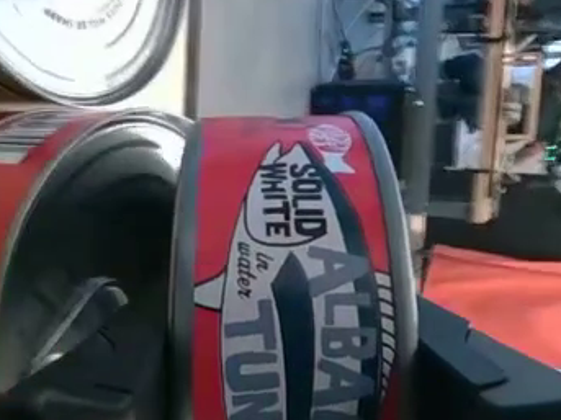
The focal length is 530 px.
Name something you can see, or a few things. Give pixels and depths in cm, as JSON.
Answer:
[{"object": "red tuna can", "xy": [287, 306], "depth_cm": 7.5}]

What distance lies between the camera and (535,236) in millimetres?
4125

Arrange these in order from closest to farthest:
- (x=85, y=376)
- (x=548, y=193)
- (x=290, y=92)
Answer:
(x=85, y=376), (x=290, y=92), (x=548, y=193)

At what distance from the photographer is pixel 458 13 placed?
9.054 ft

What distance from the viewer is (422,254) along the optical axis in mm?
4609

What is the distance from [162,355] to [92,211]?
0.136 ft

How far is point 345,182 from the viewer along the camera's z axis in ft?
0.283

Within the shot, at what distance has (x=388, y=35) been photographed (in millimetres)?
2903

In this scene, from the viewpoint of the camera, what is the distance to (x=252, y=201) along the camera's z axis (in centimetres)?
8.2

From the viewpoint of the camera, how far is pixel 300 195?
8.4 centimetres

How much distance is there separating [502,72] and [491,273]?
2.138m

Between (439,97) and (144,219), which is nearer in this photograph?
(144,219)

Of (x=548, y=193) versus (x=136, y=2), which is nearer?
(x=136, y=2)

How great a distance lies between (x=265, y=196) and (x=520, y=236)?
4462mm

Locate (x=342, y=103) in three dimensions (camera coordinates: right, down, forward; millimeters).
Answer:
(297, -526, 2657)

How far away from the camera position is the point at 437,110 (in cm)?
287.3

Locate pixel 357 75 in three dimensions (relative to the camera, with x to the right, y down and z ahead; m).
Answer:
(0.412, -0.739, 2.960)

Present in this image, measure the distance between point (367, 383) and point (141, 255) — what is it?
0.057 metres
